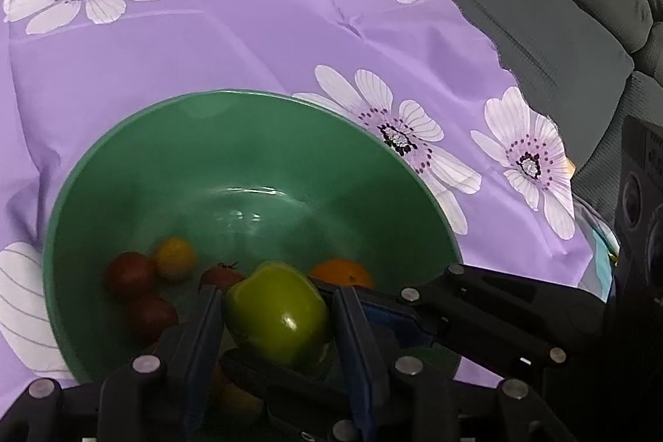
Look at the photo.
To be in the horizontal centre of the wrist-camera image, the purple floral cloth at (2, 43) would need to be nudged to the right.
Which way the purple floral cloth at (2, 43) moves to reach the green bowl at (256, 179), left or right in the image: right.
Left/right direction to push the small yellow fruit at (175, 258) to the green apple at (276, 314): right.
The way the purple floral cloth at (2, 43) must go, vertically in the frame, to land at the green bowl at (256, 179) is down.
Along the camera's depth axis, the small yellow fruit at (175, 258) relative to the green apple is farther.
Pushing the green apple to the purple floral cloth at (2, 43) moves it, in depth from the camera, farther
